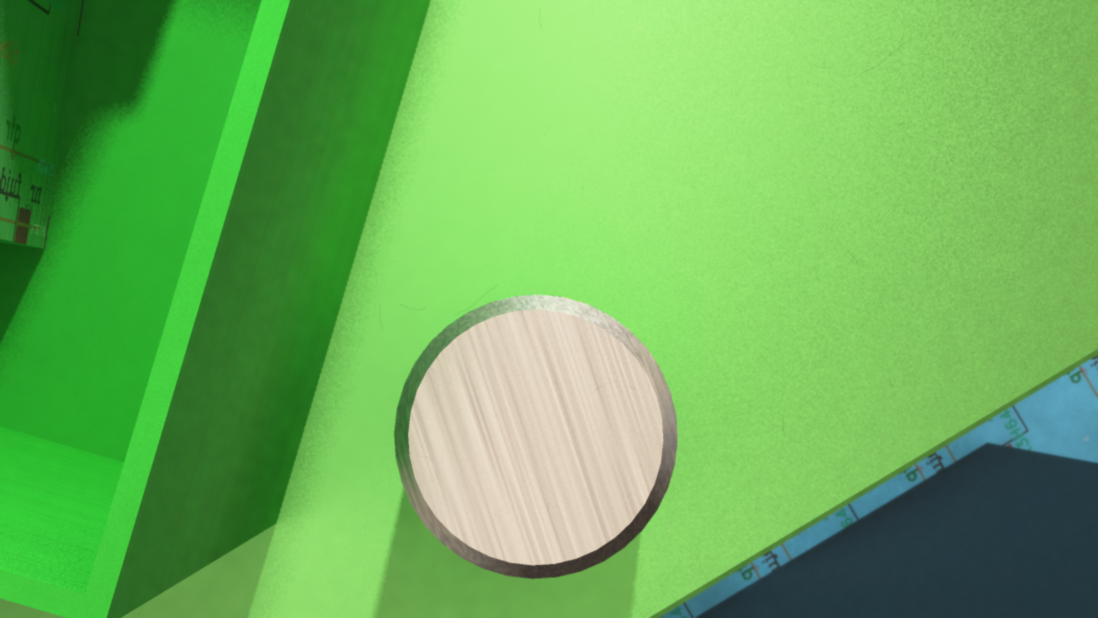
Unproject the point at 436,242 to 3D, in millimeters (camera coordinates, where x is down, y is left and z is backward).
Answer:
(-21, 36, -563)

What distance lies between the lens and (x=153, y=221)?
56.0cm

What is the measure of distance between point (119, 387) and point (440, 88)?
141 millimetres

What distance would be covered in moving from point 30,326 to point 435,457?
0.18 m

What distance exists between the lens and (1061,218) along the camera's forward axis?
22.20 inches

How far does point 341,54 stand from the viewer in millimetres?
424

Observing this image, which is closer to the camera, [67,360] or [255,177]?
[255,177]

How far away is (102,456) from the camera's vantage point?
0.56m

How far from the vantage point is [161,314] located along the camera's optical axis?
55.9cm

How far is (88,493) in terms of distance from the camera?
0.47m

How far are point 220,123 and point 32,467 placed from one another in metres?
0.13

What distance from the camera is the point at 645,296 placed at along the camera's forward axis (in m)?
0.56

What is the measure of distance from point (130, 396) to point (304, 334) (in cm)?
8.9

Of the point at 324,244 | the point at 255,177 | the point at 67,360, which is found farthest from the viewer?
the point at 67,360

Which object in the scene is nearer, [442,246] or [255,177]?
[255,177]

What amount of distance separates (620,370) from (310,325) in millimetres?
103

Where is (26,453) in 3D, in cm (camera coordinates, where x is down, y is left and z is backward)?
(4.2, 15.4, -51.3)

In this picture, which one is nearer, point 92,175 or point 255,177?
point 255,177

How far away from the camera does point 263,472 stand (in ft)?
1.63

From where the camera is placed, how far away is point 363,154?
20.16 inches

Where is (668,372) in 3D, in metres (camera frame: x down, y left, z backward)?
(0.020, -0.039, -0.562)

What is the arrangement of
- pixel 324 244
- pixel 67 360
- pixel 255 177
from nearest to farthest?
pixel 255 177 → pixel 324 244 → pixel 67 360

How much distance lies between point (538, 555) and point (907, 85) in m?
0.21
